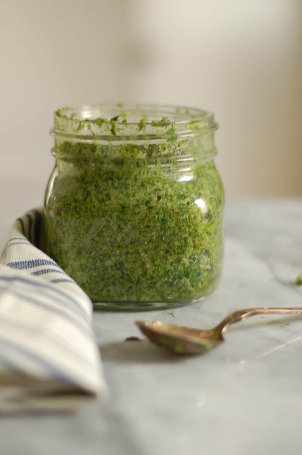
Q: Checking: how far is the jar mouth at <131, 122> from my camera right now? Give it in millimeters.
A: 439 millimeters from the camera.
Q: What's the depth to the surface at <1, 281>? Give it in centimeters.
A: Estimated at 38.7 centimeters.
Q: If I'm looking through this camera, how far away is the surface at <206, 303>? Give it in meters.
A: Somewhere near 0.445 meters.
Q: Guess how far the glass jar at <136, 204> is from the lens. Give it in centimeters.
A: 40.9 centimeters, roughly.
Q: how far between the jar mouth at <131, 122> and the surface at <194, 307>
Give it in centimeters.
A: Roughly 10.6 centimeters.
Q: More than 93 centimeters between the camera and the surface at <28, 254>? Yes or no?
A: no
